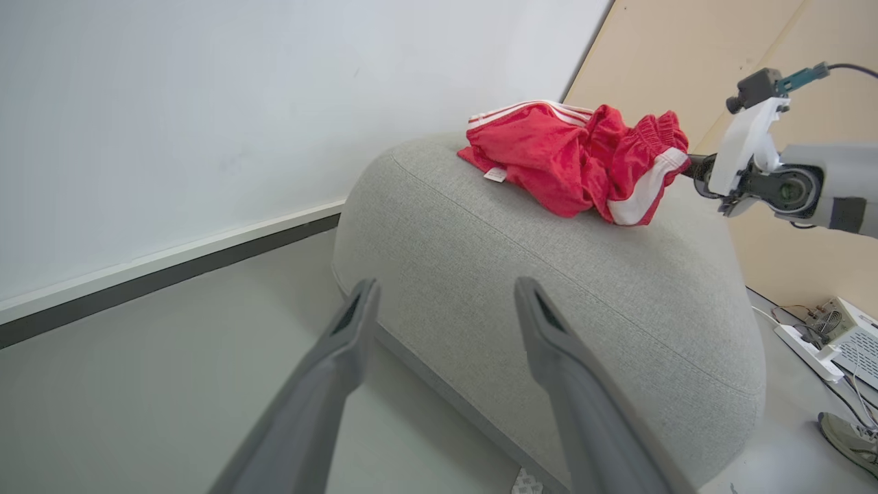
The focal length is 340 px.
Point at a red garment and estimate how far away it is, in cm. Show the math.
Pixel: (586, 162)
Endpoints: (460, 150), (681, 171)
Size in the image = sqrt((681 - 460)^2 + (171 - 150)^2) = 222 px
True size ≈ 24.7 cm
Distance from the camera = focal length * true size / size in the image = 340 * 24.7 / 222 = 37.8 cm
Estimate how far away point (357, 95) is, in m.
0.624
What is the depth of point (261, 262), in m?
0.654
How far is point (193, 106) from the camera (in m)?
0.421
